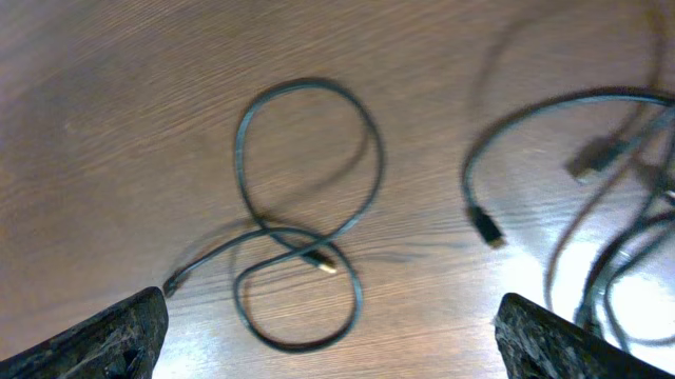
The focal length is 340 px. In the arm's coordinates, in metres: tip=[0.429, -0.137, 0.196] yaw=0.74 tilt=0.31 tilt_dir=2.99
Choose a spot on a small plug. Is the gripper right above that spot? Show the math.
Small plug: pixel (486, 226)
Spot straight below the gripper: (383, 184)
Offset right in the picture ≈ 0.086 m
Offset up in the picture ≈ -0.031 m
Picture right, in the arm's axes = (cos(yaw), sin(yaw)) = (cos(0.74), sin(0.74)) = (0.738, 0.674)
Picture up, in the arm's axes = (-sin(yaw), cos(yaw)) = (-0.674, 0.738)
Move = offset right × picture right + offset up × picture up = 0.086 × (0.738, 0.674) + (-0.031) × (-0.674, 0.738) = (0.084, 0.035) m
Goal = tip + move = (0.429, -0.137) + (0.084, 0.035) = (0.513, -0.102) m
Length of the move = √(0.084² + 0.035²) = 0.091 m
Lined up (within 0.02 m)? 0.091 ≥ 0.02, so no
